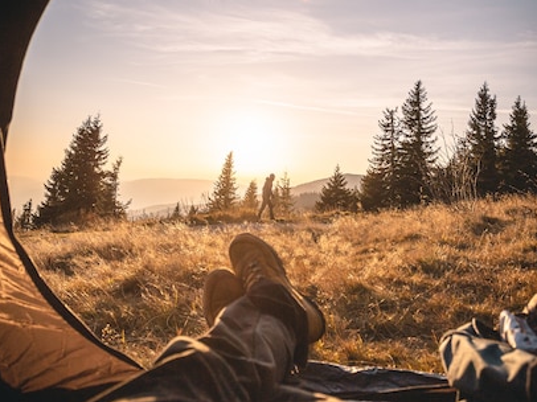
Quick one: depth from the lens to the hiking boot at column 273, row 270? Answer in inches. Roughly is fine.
37
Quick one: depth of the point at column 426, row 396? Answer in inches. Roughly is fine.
28
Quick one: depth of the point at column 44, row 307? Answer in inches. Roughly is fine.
28
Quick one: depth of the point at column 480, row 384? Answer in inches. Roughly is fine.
21
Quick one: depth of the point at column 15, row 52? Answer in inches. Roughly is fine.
26
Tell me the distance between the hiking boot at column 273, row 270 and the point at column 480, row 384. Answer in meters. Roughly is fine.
0.47
